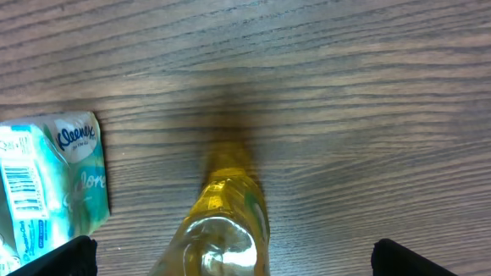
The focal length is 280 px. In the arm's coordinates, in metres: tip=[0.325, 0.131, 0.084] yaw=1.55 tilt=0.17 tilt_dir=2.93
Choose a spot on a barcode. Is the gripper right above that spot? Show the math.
Barcode: at (24, 187)
Where the gripper would land: (237, 168)
Error right in the image ≈ -0.102 m
Error up in the image ≈ 0.008 m (measured parallel to the ground, though from here the point appears below the landing spot)
Image right, in the arm's axes = (cos(yaw), sin(yaw)) = (cos(1.55), sin(1.55)) = (0.021, 1.000)
Image up, in the arm's axes = (-sin(yaw), cos(yaw)) = (-1.000, 0.021)
Move = error right × image right + error up × image up = -0.102 × (0.021, 1.000) + 0.008 × (-1.000, 0.021) = (-0.010, -0.102) m
New position = tip + move = (0.325, 0.131) + (-0.010, -0.102) = (0.315, 0.029) m
Length of the move = √((-0.010)² + (-0.102)²) = 0.102 m
Lined up (within 0.02 m)? 0.102 ≥ 0.02, so no
